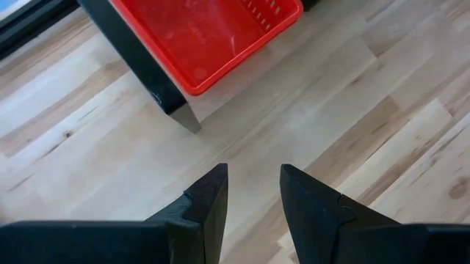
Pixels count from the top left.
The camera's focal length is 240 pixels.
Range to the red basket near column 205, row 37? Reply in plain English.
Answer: Roughly 23.8 centimetres from the viewpoint.
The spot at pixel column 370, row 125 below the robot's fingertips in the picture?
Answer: No.
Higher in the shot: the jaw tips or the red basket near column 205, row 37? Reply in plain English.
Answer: The red basket near column 205, row 37 is higher in the shot.
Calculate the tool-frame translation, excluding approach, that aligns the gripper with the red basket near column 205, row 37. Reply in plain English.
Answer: Go 4.2 centimetres left and 6.6 centimetres up.
